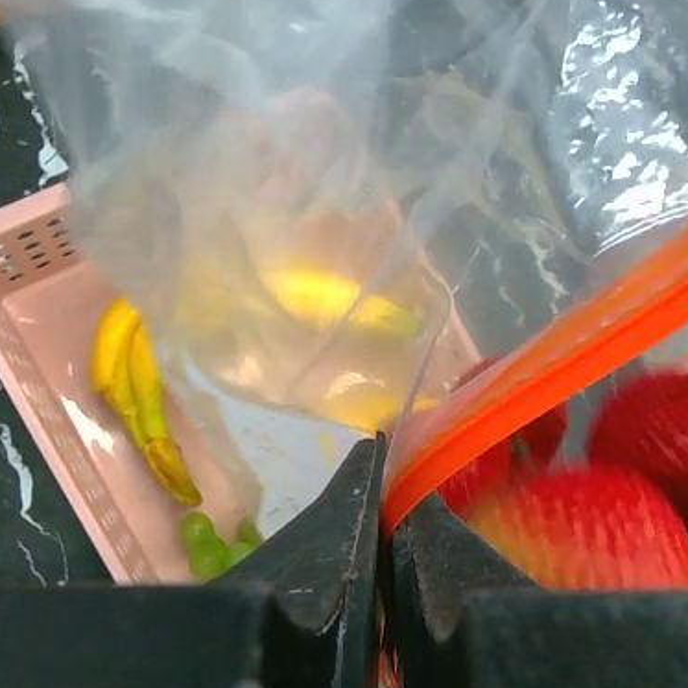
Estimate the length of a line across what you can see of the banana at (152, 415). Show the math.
Real span ≈ 8.4 cm
Edges: (129, 344), (181, 502)
Apparent span = √((181 - 129)² + (502 - 344)²) = 166 px
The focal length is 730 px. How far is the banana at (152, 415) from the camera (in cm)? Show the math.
Distance from the camera = focal length × real span / apparent span = 730 × 8.4 / 166 = 36.9 cm
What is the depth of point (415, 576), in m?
0.080
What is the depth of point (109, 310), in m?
0.366
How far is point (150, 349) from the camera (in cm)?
36.2
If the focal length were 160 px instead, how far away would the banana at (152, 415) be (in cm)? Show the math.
Distance from the camera = focal length × real span / apparent span = 160 × 8.4 / 166 = 8.1 cm
